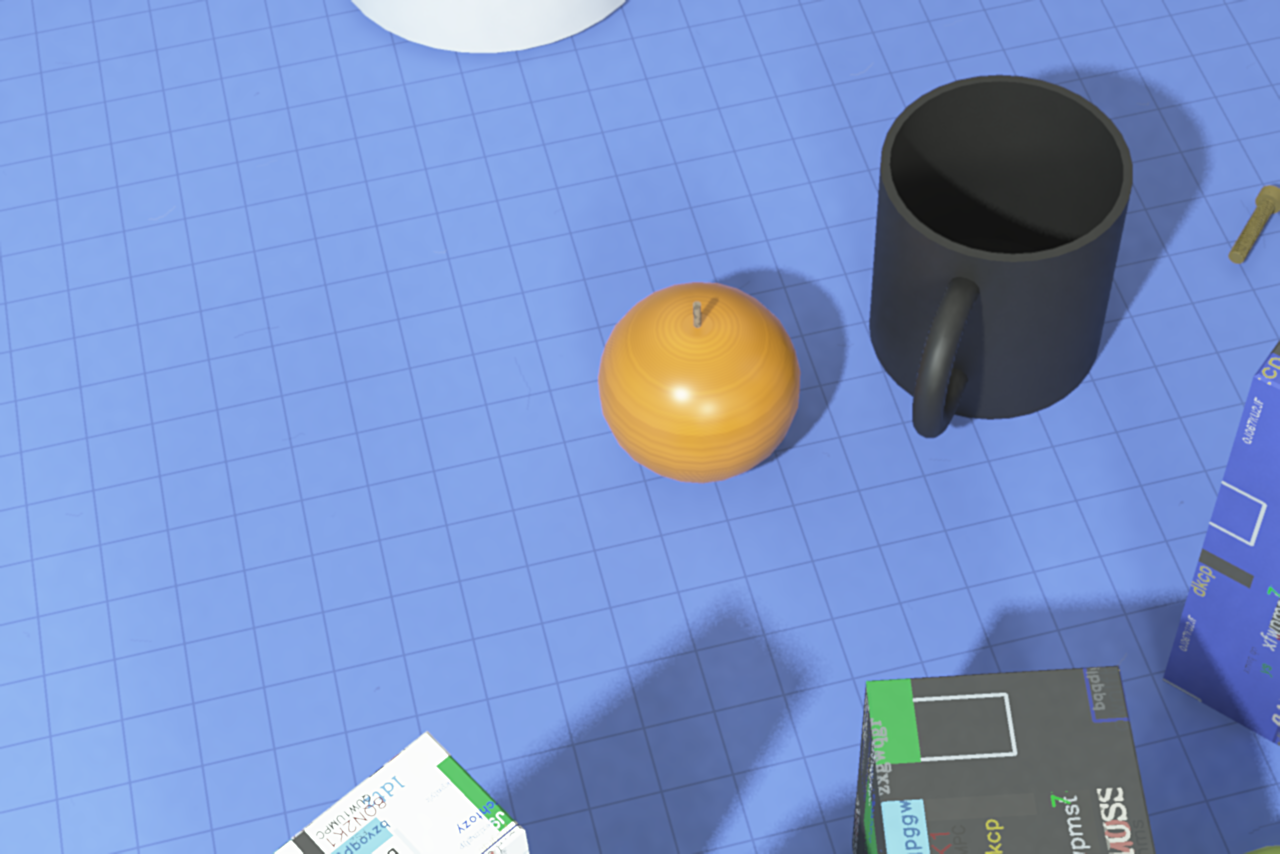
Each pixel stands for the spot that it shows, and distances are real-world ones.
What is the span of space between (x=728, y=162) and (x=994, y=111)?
0.118 m

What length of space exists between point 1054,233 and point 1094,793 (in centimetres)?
26.7

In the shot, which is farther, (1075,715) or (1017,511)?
(1017,511)

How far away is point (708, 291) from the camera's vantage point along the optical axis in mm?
724

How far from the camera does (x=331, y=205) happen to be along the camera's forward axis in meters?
0.827

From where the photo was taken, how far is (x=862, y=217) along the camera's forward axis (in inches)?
32.05

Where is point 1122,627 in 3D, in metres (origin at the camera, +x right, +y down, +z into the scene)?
(0.151, 0.063, 0.712)

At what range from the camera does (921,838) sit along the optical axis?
0.565 metres

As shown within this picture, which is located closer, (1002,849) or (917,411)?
(1002,849)

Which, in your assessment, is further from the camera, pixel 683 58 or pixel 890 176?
pixel 683 58

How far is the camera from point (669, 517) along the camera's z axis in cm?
74.2

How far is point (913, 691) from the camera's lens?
589 millimetres

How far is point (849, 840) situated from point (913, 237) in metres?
0.185

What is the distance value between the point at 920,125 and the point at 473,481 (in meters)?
0.187

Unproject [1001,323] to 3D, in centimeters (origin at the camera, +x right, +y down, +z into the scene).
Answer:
(11.4, -3.3, 71.8)

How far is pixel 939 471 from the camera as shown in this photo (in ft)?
2.456

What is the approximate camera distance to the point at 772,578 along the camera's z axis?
0.727 m
